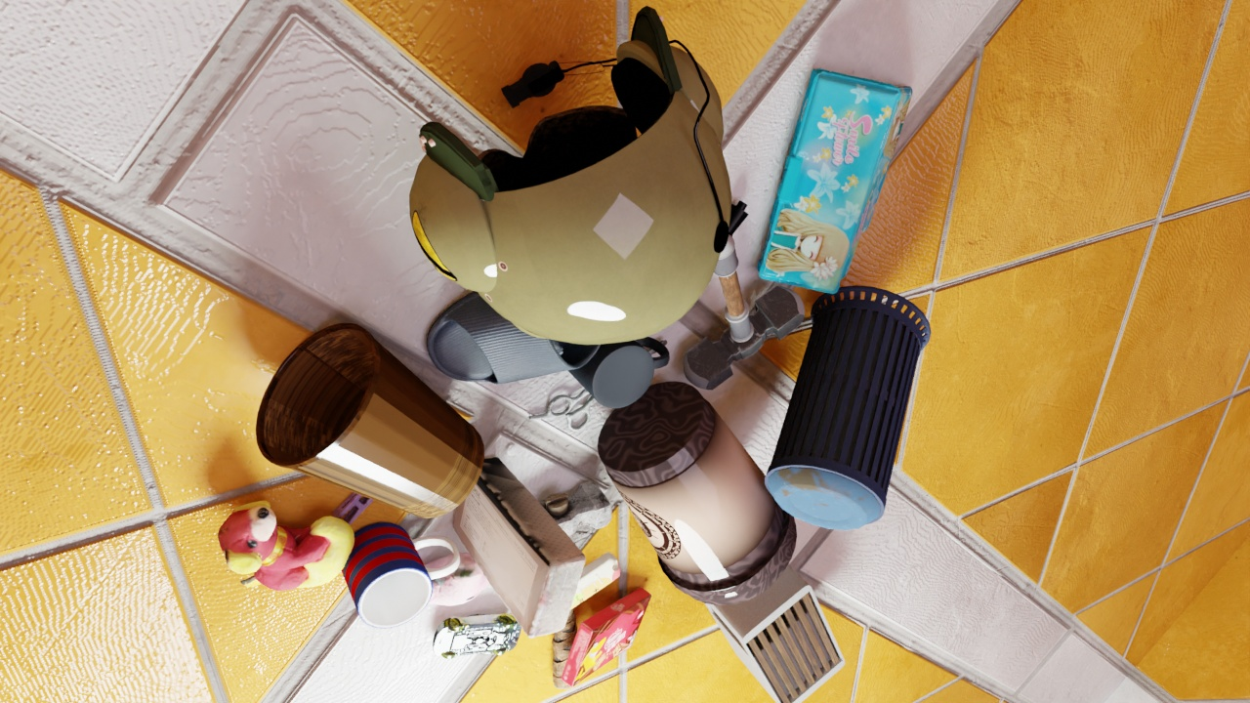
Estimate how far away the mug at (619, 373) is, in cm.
92.3
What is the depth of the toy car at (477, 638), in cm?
103.6
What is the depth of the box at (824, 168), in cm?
97.7
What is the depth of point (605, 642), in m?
1.115
